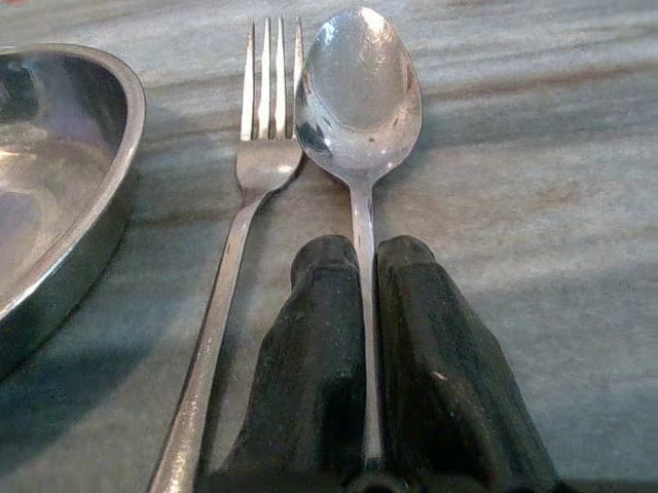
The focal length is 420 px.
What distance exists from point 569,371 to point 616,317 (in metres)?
0.017

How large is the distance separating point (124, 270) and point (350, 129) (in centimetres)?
7.5

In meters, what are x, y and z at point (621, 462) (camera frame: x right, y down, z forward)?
(0.050, 0.038, 0.071)

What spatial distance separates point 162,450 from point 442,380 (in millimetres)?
55

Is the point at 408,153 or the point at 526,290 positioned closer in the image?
the point at 526,290

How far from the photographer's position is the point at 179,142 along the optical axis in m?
0.143

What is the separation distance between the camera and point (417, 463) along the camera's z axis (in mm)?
68

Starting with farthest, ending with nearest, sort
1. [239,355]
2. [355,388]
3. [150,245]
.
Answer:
[150,245] > [239,355] > [355,388]

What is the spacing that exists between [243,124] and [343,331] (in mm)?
96

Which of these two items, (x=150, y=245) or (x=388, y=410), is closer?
(x=388, y=410)

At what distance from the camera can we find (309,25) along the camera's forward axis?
191 mm

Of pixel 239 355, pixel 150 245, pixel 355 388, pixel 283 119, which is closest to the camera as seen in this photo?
pixel 355 388

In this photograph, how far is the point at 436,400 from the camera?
61 millimetres

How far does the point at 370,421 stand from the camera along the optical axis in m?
0.077

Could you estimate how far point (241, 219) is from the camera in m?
0.115

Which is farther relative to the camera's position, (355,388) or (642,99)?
(642,99)

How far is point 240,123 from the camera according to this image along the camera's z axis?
14.5cm

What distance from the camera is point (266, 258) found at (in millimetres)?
107

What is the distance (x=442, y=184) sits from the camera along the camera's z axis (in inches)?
4.62

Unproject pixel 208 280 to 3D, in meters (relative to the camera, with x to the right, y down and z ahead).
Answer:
(-0.030, 0.010, 0.105)

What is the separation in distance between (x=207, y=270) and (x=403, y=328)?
57mm

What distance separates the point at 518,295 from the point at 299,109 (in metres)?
0.082

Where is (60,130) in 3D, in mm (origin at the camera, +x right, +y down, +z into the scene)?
(-93, -38, 144)
